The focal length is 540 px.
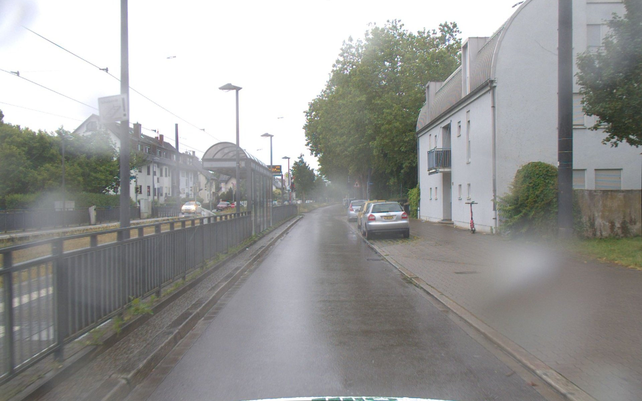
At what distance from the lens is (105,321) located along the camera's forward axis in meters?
5.35

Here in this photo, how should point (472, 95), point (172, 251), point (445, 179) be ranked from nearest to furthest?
1. point (172, 251)
2. point (472, 95)
3. point (445, 179)

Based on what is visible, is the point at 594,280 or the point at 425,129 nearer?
the point at 594,280

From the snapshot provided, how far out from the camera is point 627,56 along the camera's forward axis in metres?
12.6

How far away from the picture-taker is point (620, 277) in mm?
9805

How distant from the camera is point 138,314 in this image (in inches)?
242

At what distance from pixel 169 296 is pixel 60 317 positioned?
313 centimetres

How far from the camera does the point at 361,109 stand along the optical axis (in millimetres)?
42733

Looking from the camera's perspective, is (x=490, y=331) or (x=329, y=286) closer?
(x=490, y=331)

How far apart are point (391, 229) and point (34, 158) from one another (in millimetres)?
36419

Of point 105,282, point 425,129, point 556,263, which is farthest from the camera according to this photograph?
point 425,129

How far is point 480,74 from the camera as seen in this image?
22.6 meters

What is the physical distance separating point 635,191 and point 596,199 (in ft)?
4.04

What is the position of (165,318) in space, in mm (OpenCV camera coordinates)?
(-1949, 1397, 6536)

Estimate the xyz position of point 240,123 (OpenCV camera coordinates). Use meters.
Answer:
(-2.55, -2.11, 16.14)

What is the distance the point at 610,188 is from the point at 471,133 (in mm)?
6316

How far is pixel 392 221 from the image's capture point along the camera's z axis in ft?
68.7

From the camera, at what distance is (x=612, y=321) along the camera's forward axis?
6.55 meters

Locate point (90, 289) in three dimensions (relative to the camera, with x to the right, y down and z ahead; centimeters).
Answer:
(-213, 79, 487)

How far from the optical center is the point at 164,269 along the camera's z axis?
7.35m

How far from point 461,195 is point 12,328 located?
24.6m

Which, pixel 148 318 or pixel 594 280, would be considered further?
pixel 594 280

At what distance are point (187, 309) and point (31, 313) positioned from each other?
318 centimetres
